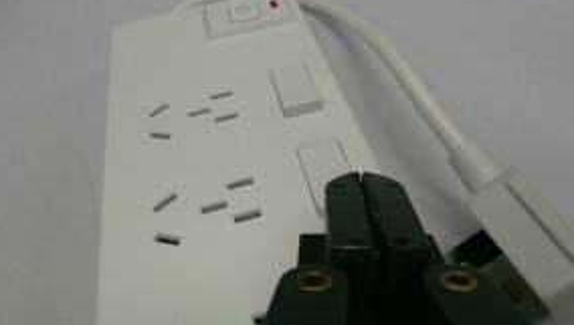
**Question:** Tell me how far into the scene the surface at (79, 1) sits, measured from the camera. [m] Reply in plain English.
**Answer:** About 0.285 m from the camera.

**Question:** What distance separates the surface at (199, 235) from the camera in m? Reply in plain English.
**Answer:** Maybe 0.123 m.

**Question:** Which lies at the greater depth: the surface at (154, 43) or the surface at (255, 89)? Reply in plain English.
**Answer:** The surface at (154, 43) lies farther out.

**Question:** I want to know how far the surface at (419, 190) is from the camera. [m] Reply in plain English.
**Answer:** The depth is 0.152 m.

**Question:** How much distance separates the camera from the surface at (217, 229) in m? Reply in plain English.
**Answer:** I'd say 0.124 m.

